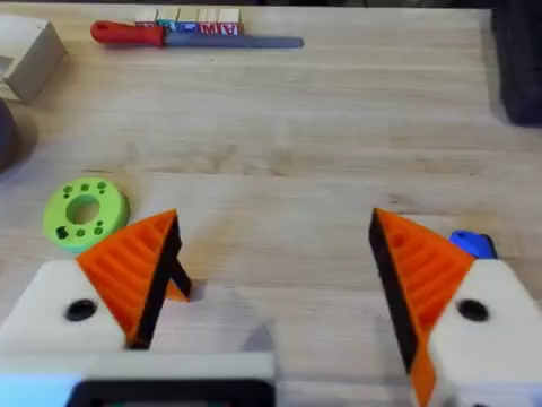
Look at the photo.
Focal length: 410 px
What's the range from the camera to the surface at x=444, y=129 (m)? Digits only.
0.527
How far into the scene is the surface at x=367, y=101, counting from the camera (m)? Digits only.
0.551
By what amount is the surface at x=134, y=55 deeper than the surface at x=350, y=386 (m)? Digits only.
0.207
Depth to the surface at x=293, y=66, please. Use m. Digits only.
0.583
